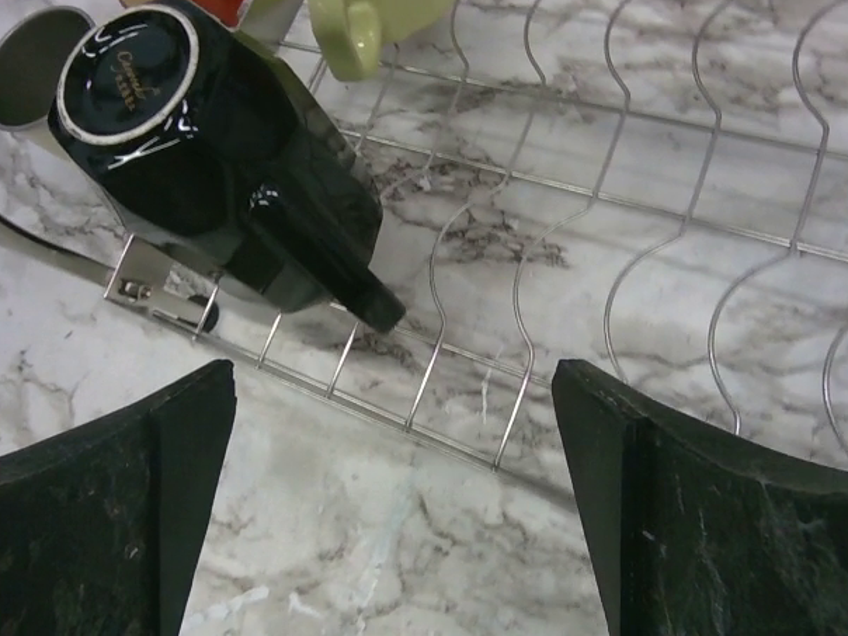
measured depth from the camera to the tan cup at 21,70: 30.4 centimeters
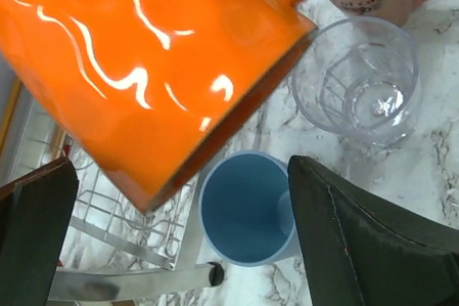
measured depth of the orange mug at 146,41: 10.4 centimeters
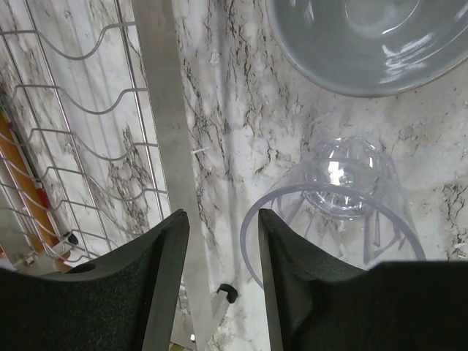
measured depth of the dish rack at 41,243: 39.3 centimeters
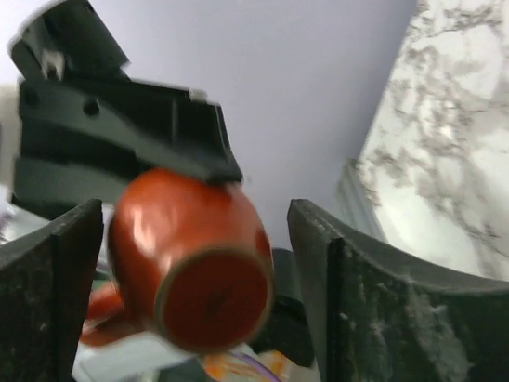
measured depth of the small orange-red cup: 11.2 centimeters
